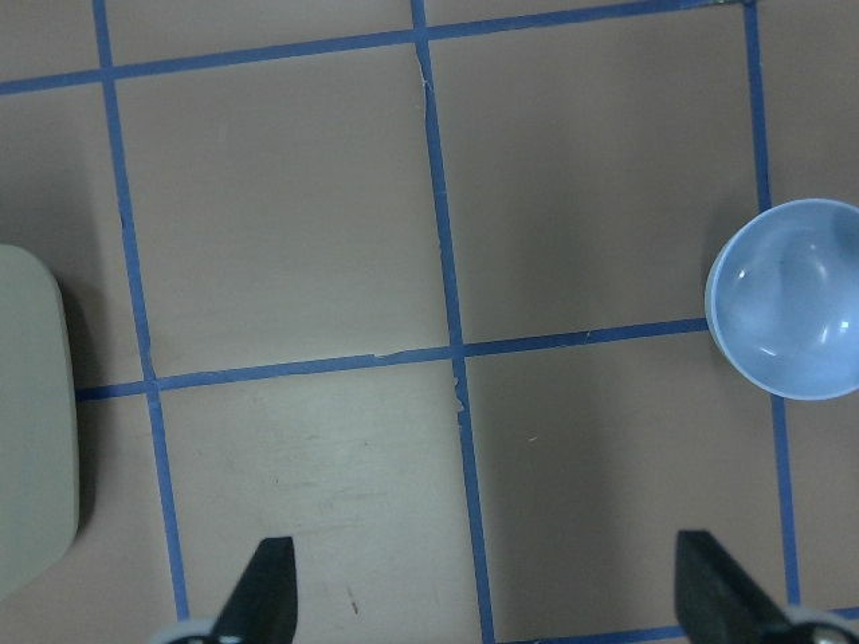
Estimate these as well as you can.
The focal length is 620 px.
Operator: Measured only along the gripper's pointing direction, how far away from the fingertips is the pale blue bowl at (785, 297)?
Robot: 31.4 cm
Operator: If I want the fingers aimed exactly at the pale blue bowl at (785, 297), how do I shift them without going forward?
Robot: Right by 24.9 cm, up by 4.3 cm
